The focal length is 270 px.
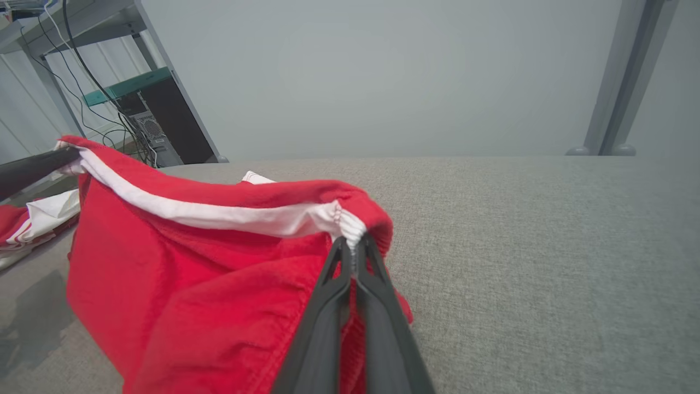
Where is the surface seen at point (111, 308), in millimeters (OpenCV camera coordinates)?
(-164, 61, 181)

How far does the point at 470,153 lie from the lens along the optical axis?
1.884 feet

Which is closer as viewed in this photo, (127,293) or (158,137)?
(127,293)

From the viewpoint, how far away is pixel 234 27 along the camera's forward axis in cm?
57.6

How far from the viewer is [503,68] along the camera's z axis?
46.5 centimetres

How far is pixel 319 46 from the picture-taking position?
54.5 centimetres

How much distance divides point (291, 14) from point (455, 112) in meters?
0.38

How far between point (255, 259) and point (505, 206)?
197 mm

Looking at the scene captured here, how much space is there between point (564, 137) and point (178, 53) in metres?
0.89

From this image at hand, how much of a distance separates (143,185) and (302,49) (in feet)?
1.63

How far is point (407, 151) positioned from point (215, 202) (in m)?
0.53

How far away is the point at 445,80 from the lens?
507 mm

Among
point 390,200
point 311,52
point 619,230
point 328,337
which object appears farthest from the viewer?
point 311,52

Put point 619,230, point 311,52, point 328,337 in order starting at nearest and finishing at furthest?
point 328,337, point 619,230, point 311,52

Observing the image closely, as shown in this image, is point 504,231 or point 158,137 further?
point 158,137

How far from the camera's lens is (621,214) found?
0.19 m

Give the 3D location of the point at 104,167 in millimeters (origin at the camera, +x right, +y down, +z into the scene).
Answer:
(-194, -41, 207)

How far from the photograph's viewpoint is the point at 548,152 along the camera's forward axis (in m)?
0.52

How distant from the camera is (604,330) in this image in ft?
0.43

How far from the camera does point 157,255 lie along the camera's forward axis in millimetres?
183

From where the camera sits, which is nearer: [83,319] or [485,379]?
[485,379]

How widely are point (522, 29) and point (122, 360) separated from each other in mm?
636

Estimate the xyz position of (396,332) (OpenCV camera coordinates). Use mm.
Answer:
(11, 27, 64)
